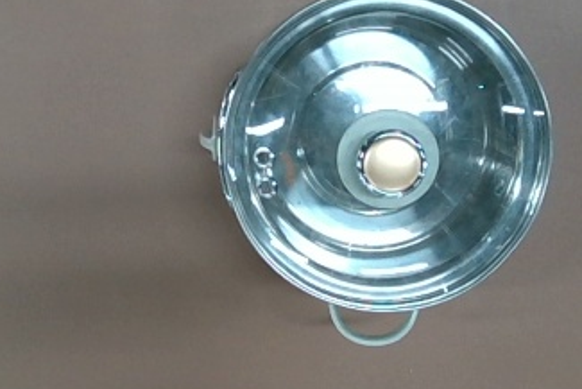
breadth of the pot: 242 mm
